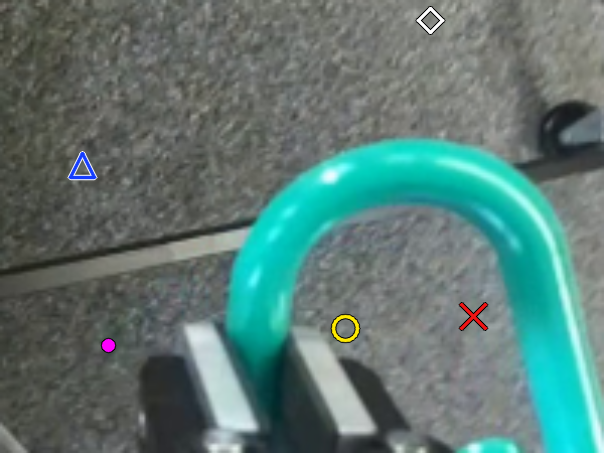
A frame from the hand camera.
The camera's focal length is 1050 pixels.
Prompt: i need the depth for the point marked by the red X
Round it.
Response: 6 ft

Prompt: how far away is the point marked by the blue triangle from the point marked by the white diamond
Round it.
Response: 2 ft

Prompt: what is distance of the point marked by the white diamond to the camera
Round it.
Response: 5 ft

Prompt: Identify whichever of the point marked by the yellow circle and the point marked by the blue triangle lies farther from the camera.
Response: the point marked by the yellow circle

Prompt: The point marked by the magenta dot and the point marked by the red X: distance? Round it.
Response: 2 ft

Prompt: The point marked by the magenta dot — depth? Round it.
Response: 4 ft

